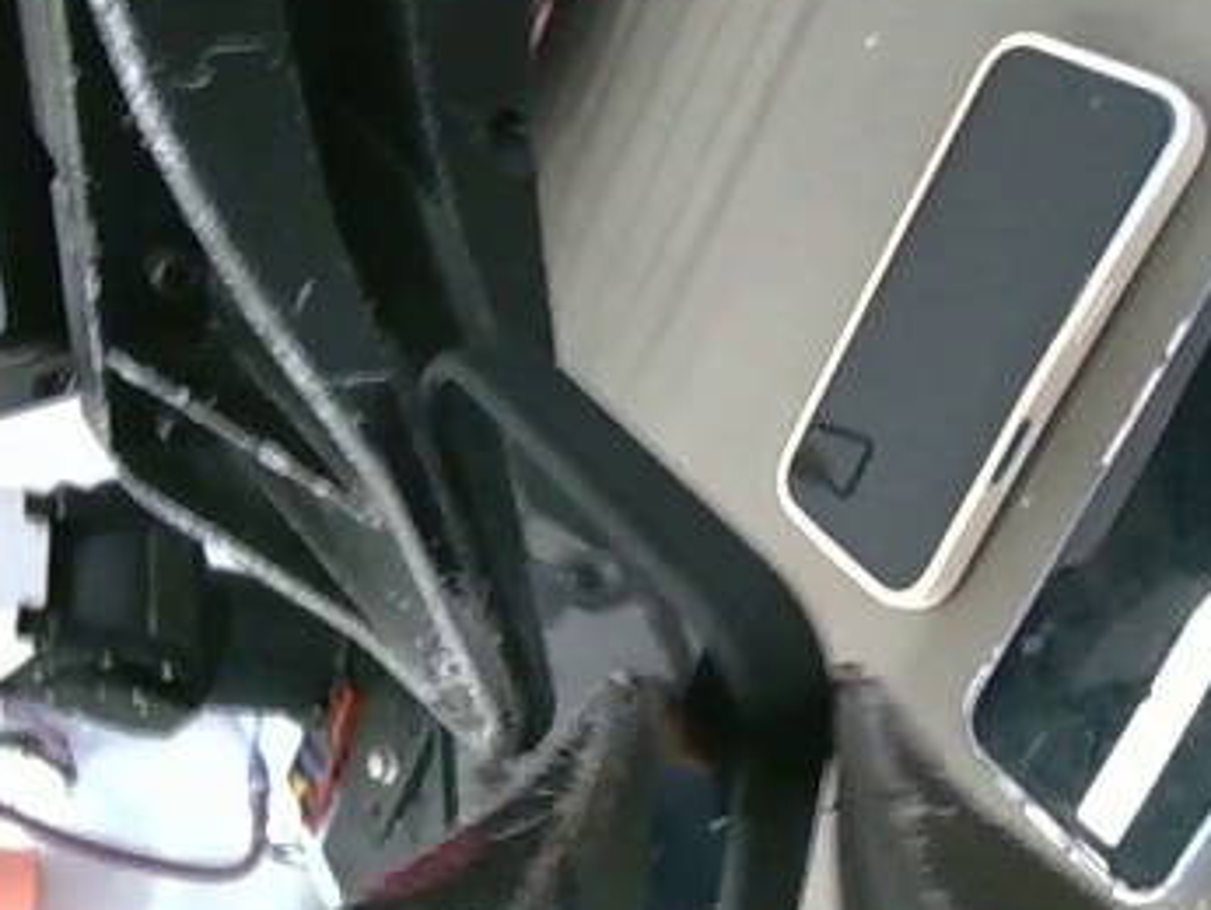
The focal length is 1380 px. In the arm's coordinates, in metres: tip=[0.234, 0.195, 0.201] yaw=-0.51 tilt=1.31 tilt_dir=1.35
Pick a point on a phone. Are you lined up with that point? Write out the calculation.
Phone: at (1069, 155)
Spot straight below the gripper: (742, 705)
Error right in the picture ≈ -0.059 m, after correcting for the viewing angle (in raw pixels, the point is right of the landing spot)
Error up in the picture ≈ 0.171 m
Picture right, in the arm's axes = (cos(yaw), sin(yaw)) = (cos(-0.51), sin(-0.51)) = (0.873, -0.488)
Picture up, in the arm's axes = (-sin(yaw), cos(yaw)) = (0.488, 0.873)
Move = error right * picture right + error up * picture up = -0.059 * (0.873, -0.488) + 0.171 * (0.488, 0.873) = (0.032, 0.178) m
Goal = tip + move = (0.234, 0.195) + (0.032, 0.178) = (0.266, 0.373) m
Length of the move = sqrt(0.032^2 + 0.178^2) = 0.181 m
Lined up (within 0.02 m)? 0.181 >= 0.02, so no
